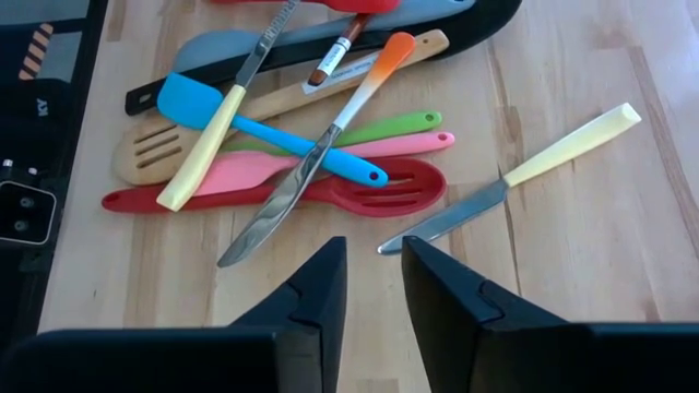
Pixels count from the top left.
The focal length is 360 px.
Input: The spot at pixel [169, 19] is how far from the camera? Answer in a sentence.
Output: Along the camera's viewing axis, the spot at pixel [169, 19] is 13.7 in out.
Input: Judging from the image, how far is the spot at pixel [169, 19] from the spot at pixel [459, 50]? Answer in a sentence.
Output: A straight line from the spot at pixel [169, 19] to the spot at pixel [459, 50] would be 11.0 in long.
Input: Any idea how far the spot at pixel [200, 135] is from the spot at pixel [121, 294]? Answer in a sentence.
Output: The straight-line distance between the spot at pixel [200, 135] and the spot at pixel [121, 294] is 5.4 in.
Input: How far back from the lens is the spot at pixel [459, 50]? Answer in a sentence.
Output: The distance from the camera to the spot at pixel [459, 50] is 11.3 in.
